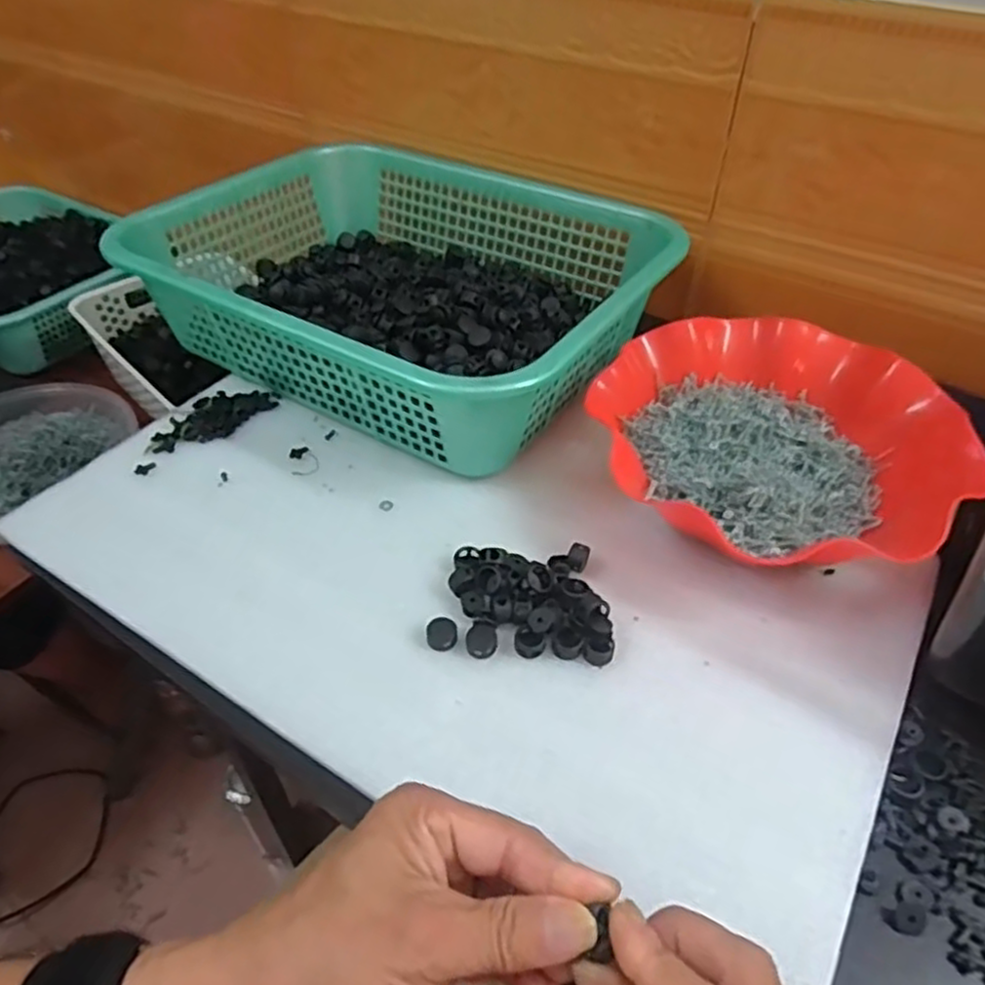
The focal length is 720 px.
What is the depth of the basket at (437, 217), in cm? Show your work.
Edge pixels: (105, 231), (612, 357)
Actual size ≈ 42.2 cm
Apparent size = √((612 − 105)² + (357 − 231)²) = 522 px
Depth = focal length × actual size / apparent size = 720 × 42.2 / 522 = 58.2 cm
